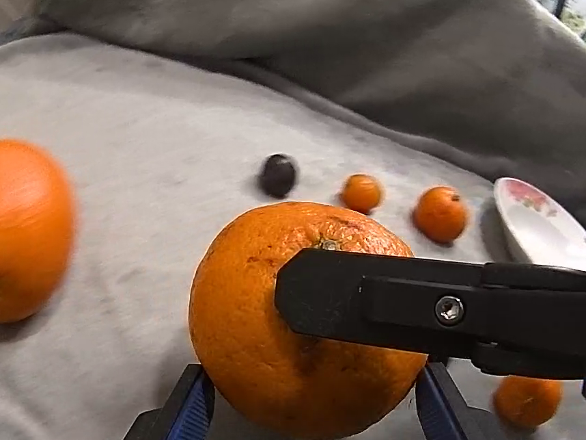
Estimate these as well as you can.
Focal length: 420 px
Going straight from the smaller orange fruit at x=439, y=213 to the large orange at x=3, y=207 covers 26 cm.
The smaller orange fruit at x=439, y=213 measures 4 cm across.
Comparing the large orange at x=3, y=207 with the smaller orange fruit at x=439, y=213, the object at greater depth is the smaller orange fruit.
